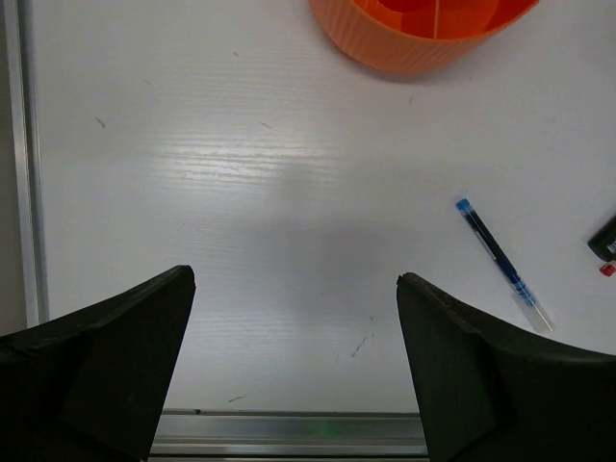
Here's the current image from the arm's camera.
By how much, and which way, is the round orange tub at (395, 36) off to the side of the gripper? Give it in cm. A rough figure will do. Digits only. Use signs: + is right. 5
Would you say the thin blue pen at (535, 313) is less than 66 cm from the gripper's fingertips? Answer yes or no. yes
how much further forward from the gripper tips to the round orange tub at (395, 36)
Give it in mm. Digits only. 134
